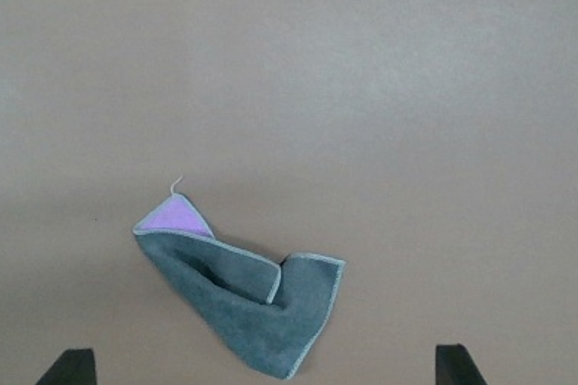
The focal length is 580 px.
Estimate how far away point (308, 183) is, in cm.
63.2
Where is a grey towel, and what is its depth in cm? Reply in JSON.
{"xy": [268, 308], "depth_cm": 61.2}
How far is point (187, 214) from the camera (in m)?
0.629
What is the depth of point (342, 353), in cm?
64.4
